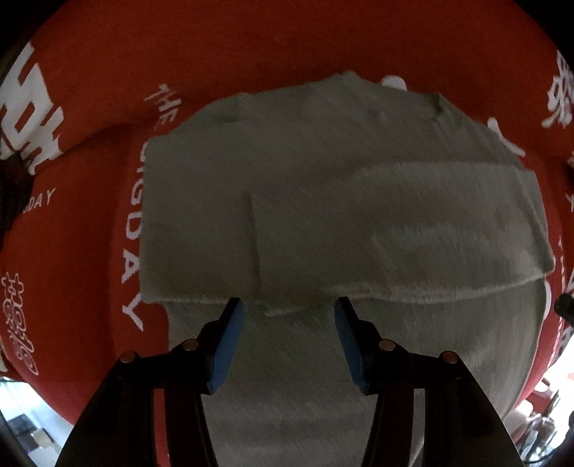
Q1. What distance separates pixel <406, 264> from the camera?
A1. ~5.7 inches.

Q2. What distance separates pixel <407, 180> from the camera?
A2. ~6.4 inches.

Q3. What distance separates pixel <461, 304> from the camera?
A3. ~5.5 inches.

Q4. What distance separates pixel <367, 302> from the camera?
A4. ~5.7 inches.

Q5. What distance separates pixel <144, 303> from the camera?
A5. ~6.4 inches.

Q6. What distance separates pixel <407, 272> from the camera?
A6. ~5.6 inches.

